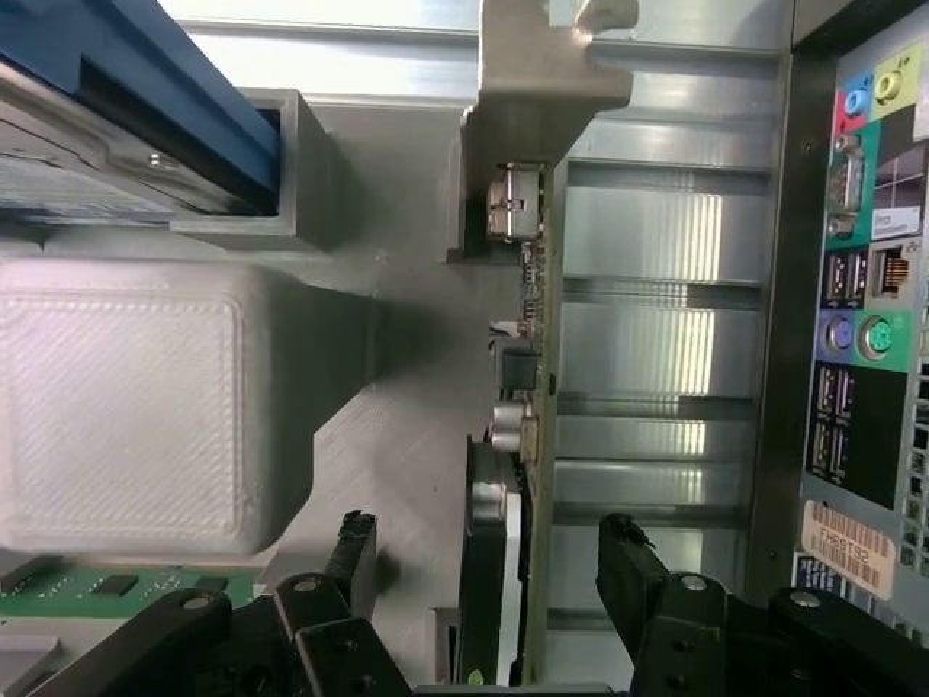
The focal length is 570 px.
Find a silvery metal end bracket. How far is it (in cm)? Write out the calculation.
Position in the image: (543, 87)
Opposite edges: (478, 98), (629, 98)
Apparent span = 629 - 478 = 151 px
Real span ≈ 1.9 cm
Distance = focal length · real span / apparent span = 570 · 1.9 / 151 = 7.2 cm
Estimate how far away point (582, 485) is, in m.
0.204
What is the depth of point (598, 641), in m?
0.208
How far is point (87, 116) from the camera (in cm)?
8.0
